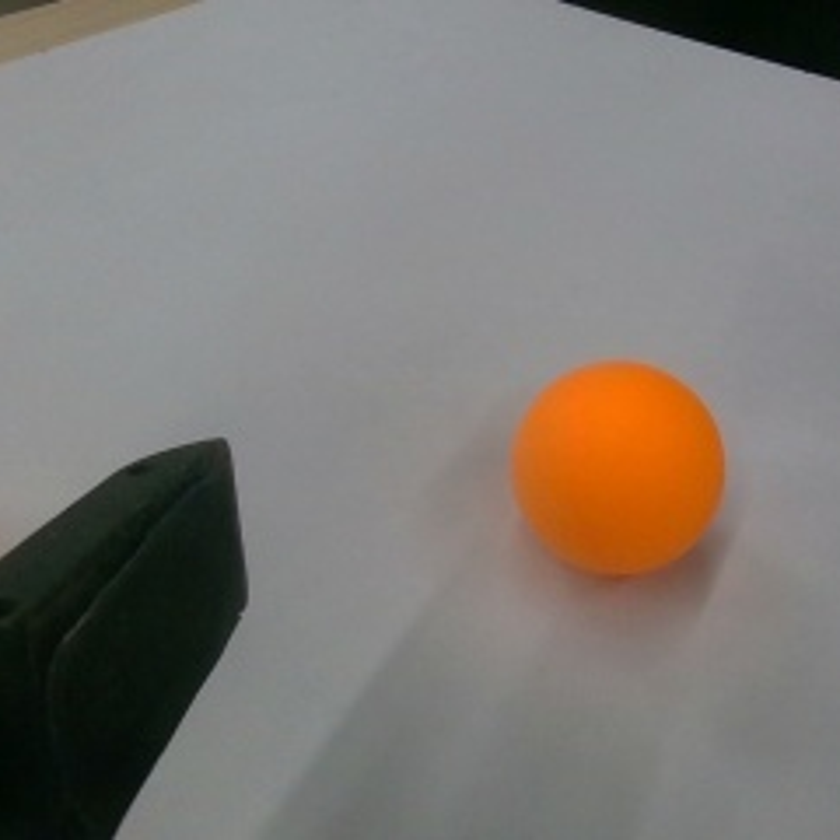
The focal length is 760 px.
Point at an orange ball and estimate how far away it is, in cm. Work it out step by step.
Position in the image: (621, 453)
Edges: (512, 467), (722, 467)
Size in the image = 722 - 512 = 210 px
Physical size ≈ 3.7 cm
Depth = focal length * physical size / size in the image = 760 * 3.7 / 210 = 13.4 cm
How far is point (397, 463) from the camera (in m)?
0.169
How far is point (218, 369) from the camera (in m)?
0.185
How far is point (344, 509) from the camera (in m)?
0.160
